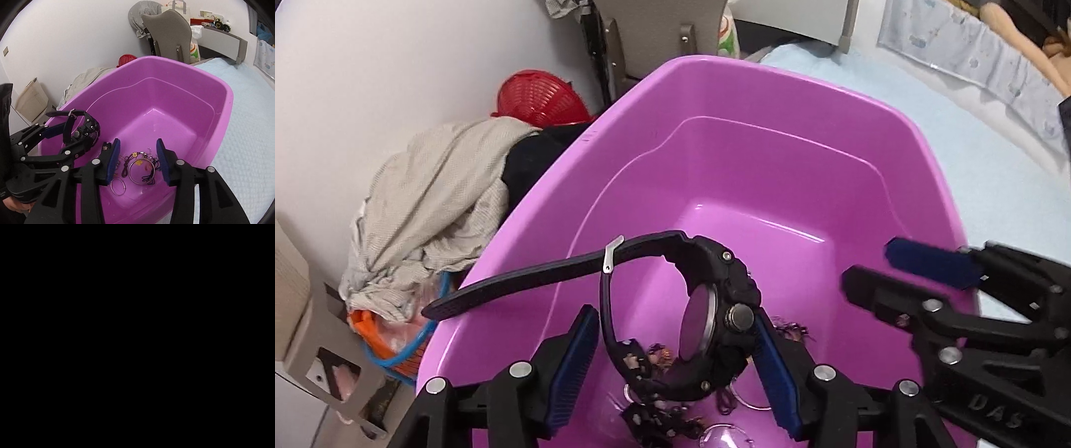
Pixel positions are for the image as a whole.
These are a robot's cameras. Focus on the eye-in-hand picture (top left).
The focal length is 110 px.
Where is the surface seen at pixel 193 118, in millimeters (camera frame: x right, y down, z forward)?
(150, 1, 261)

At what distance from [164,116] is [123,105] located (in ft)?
0.467

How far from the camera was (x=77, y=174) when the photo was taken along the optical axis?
2.53 inches

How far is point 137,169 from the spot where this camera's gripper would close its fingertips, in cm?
16.4

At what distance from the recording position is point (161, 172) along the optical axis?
9.57 inches

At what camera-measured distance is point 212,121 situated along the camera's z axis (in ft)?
0.593

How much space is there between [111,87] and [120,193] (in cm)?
27.7

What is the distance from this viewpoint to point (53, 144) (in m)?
0.179

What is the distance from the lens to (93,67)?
963mm

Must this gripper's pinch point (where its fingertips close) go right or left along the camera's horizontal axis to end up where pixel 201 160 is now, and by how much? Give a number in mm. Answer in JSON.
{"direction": "right", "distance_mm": 61}

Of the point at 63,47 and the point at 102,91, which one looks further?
the point at 63,47

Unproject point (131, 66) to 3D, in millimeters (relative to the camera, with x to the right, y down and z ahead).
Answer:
(-18, -131, 249)

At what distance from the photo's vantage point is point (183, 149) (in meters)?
0.267

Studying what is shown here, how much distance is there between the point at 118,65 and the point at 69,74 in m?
0.560

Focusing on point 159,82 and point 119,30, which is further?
point 119,30

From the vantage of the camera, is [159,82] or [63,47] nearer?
[159,82]

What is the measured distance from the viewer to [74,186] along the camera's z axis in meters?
0.061

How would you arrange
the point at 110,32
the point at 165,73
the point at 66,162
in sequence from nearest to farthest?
the point at 66,162 < the point at 165,73 < the point at 110,32

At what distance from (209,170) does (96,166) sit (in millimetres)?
90

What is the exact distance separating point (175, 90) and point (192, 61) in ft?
1.943

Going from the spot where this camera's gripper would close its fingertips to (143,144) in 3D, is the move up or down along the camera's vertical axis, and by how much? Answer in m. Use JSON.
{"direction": "down", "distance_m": 0.041}

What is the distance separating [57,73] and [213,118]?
4.069 feet

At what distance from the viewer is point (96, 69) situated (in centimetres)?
84.0

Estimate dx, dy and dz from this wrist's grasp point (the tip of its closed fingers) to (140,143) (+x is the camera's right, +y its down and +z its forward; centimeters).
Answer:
(0.5, 3.8, 17.6)

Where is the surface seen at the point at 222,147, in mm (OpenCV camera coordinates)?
(256, 89, 235)

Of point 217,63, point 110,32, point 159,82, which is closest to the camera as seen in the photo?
point 159,82

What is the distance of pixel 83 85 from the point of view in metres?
0.784
